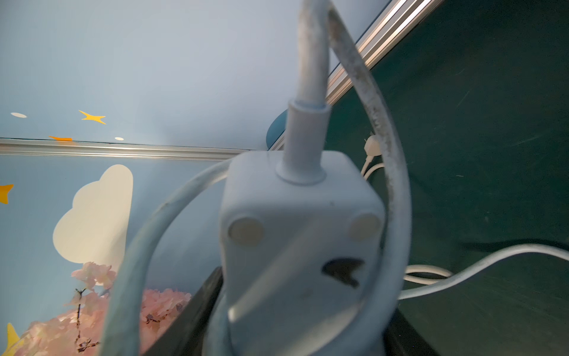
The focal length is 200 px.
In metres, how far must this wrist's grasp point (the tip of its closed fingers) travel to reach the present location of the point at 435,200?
0.273

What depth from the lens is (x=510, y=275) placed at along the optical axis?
20.8 centimetres

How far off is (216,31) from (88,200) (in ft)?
1.946

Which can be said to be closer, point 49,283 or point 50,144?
point 49,283

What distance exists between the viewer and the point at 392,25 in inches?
10.25

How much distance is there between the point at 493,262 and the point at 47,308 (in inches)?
34.11

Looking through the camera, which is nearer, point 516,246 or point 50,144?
point 516,246

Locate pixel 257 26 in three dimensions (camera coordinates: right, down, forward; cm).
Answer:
(-4.1, -20.1, 30.4)

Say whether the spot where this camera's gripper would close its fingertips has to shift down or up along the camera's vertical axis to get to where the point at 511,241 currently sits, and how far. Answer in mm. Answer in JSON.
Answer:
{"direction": "down", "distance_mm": 21}

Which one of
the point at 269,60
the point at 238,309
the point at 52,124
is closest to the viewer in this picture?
the point at 238,309

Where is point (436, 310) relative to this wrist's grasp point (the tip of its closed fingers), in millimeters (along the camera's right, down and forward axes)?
(206, 130, 176)

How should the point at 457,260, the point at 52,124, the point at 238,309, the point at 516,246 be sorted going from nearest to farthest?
the point at 238,309
the point at 516,246
the point at 457,260
the point at 52,124

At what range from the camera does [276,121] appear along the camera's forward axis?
0.555 m

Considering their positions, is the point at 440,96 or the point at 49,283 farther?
the point at 49,283

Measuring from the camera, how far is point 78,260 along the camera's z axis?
0.523 meters

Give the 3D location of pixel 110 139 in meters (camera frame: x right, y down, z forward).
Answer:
(-0.505, -0.077, 0.577)

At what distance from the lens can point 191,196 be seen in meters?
0.078

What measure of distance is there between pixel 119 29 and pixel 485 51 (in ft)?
1.572

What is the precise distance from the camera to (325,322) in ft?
0.218

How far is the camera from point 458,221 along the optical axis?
250mm

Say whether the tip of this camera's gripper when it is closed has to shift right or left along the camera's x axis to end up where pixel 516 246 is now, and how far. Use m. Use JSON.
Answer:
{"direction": "right", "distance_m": 0.236}

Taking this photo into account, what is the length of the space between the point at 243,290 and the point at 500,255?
29.3 cm

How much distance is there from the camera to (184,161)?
68.7cm

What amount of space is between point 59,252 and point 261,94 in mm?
642

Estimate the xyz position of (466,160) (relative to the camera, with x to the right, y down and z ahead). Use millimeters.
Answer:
(222, -9, 243)

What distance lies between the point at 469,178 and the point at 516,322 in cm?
14.2

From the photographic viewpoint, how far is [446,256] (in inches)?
10.31
